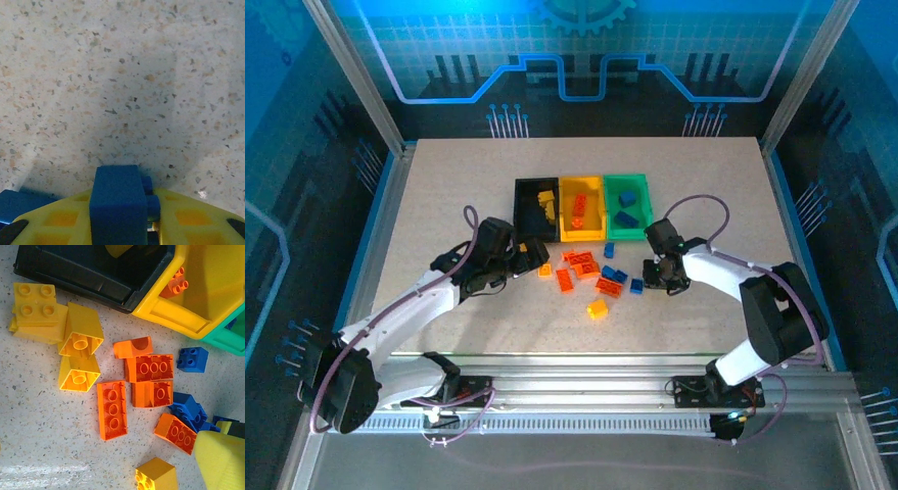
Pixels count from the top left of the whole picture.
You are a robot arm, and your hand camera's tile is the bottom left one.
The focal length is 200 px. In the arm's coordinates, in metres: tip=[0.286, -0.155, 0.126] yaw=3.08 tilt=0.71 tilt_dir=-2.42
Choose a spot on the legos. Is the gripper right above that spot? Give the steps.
Legos: pixel (111, 409)
Spot straight below the gripper: (34, 402)
Error right in the picture ~ 0.084 m
Error up in the picture ~ -0.013 m
Picture right, in the arm's axes = (cos(yaw), sin(yaw)) = (cos(3.08), sin(3.08)) = (-0.998, 0.062)
Picture up, in the arm's axes = (-sin(yaw), cos(yaw)) = (-0.062, -0.998)
Move = error right * picture right + error up * picture up = 0.084 * (-0.998, 0.062) + (-0.013) * (-0.062, -0.998) = (-0.083, 0.018) m
New position = tip + move = (0.286, -0.155) + (-0.083, 0.018) = (0.203, -0.137) m
Length of the move = sqrt((-0.083)**2 + 0.018**2) = 0.085 m
Lined up (within 0.02 m)? 0.085 >= 0.02, so no
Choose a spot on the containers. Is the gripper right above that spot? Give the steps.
Containers: pixel (175, 316)
Spot straight below the gripper: (34, 402)
Error right in the picture ~ 0.148 m
Error up in the picture ~ 0.093 m
Picture right, in the arm's axes = (cos(yaw), sin(yaw)) = (cos(3.08), sin(3.08)) = (-0.998, 0.062)
Picture up, in the arm's axes = (-sin(yaw), cos(yaw)) = (-0.062, -0.998)
Move = error right * picture right + error up * picture up = 0.148 * (-0.998, 0.062) + 0.093 * (-0.062, -0.998) = (-0.153, -0.084) m
New position = tip + move = (0.286, -0.155) + (-0.153, -0.084) = (0.133, -0.239) m
Length of the move = sqrt((-0.153)**2 + (-0.084)**2) = 0.175 m
Lined up (within 0.02 m)? 0.175 >= 0.02, so no
